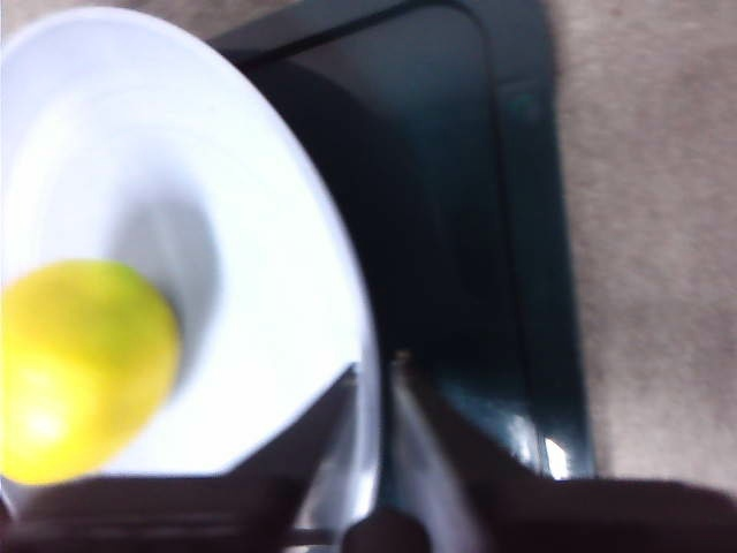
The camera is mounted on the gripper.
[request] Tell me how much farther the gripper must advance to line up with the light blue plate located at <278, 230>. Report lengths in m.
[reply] ~0.042 m
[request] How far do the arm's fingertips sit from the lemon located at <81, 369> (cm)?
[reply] ~8.8 cm
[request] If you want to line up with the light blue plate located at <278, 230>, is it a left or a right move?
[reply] Left
